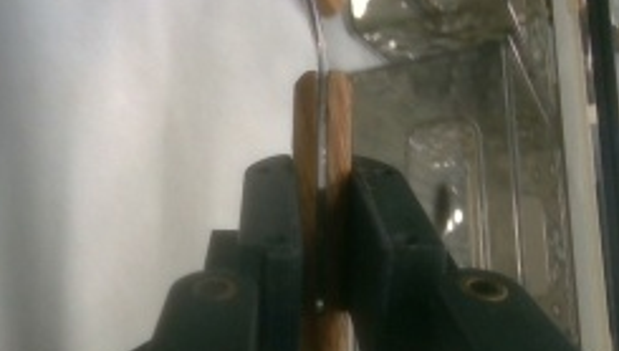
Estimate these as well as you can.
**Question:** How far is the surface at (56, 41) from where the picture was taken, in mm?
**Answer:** 123 millimeters

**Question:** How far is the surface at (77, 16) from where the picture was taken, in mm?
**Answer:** 128 millimeters

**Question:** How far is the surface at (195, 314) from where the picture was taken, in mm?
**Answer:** 64 millimeters

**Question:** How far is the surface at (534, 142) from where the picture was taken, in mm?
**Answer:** 448 millimeters

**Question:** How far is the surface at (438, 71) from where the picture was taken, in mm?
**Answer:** 248 millimeters

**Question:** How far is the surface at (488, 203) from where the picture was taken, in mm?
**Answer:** 229 millimeters

